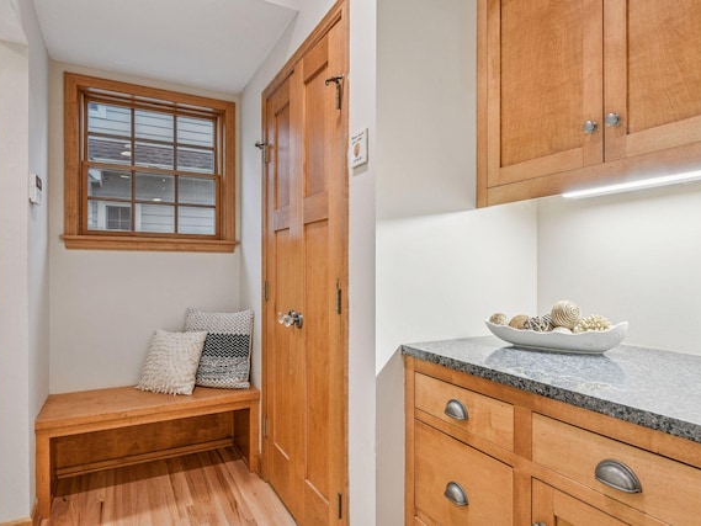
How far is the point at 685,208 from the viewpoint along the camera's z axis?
1.26 m

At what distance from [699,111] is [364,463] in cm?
136

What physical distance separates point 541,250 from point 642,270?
0.38 m

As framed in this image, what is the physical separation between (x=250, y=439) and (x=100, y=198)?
1762 millimetres

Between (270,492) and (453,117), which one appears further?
(270,492)

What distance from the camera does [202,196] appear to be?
3.21 m

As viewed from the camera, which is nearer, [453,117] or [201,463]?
[453,117]

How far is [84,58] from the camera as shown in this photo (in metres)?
2.68

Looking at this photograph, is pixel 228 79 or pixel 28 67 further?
pixel 228 79

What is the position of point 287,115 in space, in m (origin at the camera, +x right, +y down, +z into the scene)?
(-0.31, -0.75, 2.30)

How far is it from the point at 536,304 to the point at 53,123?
282 centimetres

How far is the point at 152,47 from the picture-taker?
2.53m

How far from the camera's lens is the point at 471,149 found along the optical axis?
1576 millimetres

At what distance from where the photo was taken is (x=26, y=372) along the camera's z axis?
2.08 meters

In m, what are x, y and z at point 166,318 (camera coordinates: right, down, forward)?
(-1.21, 0.37, 3.03)

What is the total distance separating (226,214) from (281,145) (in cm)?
101

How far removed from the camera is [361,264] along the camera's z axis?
1.53 m

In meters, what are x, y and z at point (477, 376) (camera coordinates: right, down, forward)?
(0.32, 0.28, 1.13)

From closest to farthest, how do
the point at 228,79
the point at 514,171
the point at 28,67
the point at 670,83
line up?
1. the point at 670,83
2. the point at 514,171
3. the point at 28,67
4. the point at 228,79

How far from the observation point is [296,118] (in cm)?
214

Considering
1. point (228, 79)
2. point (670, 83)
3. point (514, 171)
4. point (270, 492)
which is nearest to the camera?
point (670, 83)

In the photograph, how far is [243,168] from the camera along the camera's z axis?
3140mm

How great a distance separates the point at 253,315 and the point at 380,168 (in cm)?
171
